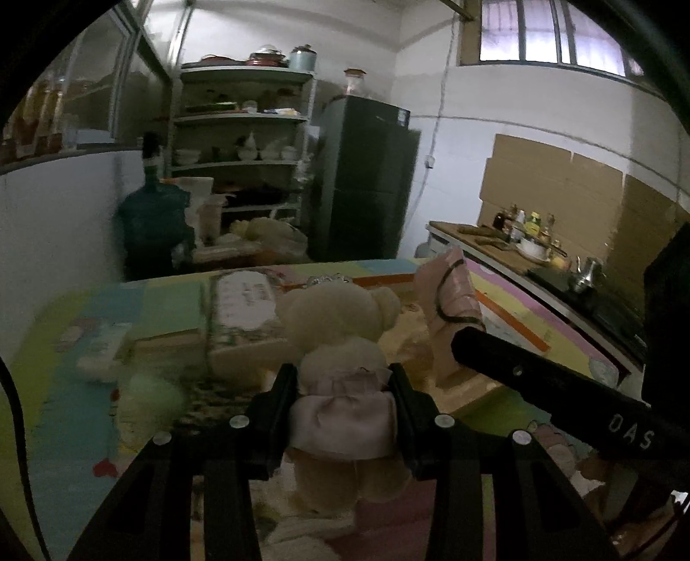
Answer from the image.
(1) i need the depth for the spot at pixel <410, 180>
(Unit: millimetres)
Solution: Looks like 2117 mm.
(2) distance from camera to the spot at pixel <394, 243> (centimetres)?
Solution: That's 233.2 cm.
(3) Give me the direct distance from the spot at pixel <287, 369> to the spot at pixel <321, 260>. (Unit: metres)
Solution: Around 2.040 m.
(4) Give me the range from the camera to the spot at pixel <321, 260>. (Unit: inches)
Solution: Estimated at 83.8 in.
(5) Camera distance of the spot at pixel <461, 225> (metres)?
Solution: 1.342 m, roughly.
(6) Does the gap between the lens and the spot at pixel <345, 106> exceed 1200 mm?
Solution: Yep
